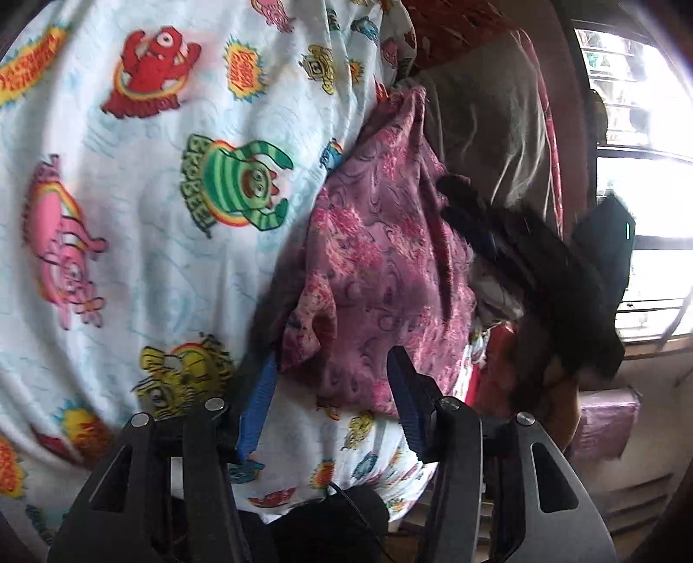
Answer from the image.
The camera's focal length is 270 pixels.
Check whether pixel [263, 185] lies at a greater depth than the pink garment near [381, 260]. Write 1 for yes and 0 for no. 0
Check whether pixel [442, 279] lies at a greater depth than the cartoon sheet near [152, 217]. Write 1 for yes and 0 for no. 1
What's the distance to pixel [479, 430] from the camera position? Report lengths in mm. 65mm
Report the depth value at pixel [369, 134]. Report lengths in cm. 19.0cm
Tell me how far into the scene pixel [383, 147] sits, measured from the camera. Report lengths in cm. 18.2cm
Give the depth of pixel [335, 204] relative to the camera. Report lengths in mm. 163mm
